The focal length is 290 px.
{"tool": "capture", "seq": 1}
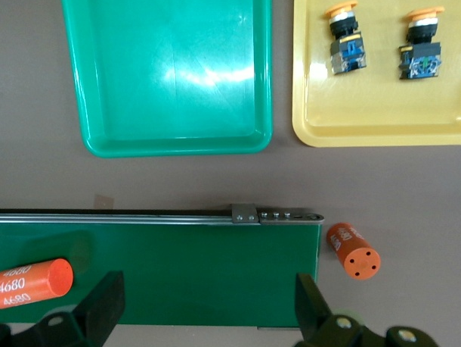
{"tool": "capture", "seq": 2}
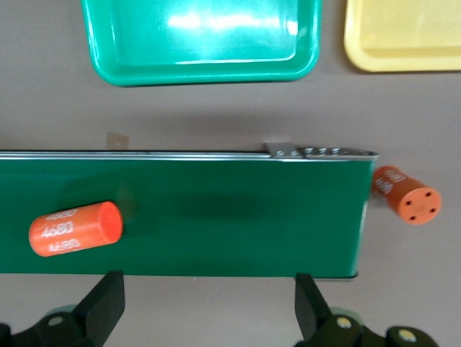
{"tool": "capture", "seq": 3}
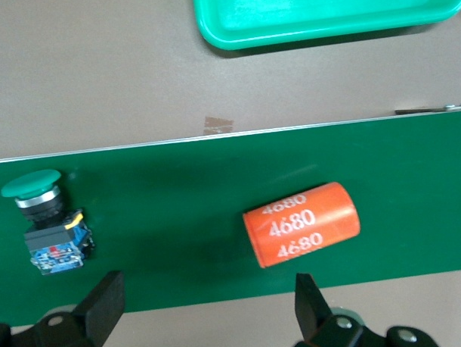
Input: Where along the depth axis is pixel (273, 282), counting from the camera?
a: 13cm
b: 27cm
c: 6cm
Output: b
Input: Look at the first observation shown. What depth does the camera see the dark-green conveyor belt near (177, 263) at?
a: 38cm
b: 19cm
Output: a
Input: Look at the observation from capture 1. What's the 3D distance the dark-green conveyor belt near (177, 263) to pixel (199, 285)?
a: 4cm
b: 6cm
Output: a
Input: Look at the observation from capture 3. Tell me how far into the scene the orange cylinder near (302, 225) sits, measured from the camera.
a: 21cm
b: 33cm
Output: a
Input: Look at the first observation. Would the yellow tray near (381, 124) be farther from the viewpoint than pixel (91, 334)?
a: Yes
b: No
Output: a
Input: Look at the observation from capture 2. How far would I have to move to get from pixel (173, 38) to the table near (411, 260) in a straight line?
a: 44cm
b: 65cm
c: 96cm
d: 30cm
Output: a
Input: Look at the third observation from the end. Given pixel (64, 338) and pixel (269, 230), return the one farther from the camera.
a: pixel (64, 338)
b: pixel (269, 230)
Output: b
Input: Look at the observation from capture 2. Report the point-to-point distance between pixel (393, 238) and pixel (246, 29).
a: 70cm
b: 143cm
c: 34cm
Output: c
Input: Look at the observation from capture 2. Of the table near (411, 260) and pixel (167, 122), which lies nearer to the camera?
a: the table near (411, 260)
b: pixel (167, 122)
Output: b
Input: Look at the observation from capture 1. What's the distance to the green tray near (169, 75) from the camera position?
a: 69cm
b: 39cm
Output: b
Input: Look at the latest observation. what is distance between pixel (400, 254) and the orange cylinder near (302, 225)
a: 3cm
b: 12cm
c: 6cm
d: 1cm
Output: b
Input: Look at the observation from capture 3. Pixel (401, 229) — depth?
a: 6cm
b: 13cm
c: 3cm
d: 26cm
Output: d
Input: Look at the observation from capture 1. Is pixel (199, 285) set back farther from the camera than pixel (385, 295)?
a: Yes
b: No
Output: b
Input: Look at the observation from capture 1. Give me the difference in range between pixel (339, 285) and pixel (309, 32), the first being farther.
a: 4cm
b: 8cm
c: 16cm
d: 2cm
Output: b
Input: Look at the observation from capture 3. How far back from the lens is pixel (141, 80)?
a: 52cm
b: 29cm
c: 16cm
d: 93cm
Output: b
